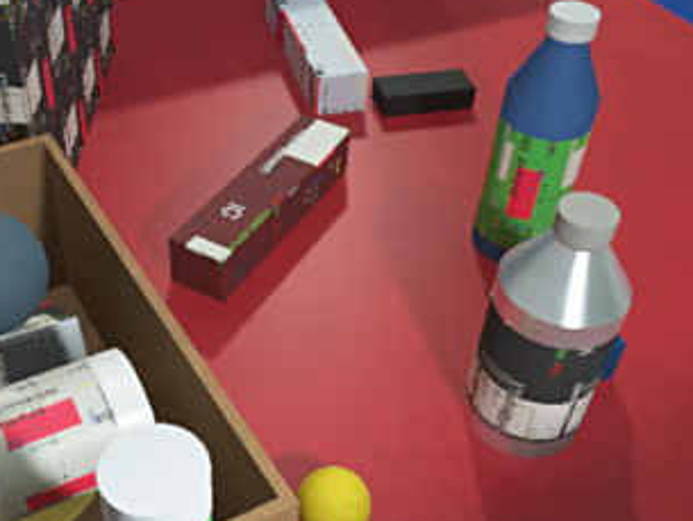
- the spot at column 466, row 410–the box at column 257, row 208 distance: 202 mm
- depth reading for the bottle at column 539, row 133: 596 mm
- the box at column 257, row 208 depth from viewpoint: 632 mm
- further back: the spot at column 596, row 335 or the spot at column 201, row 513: the spot at column 596, row 335
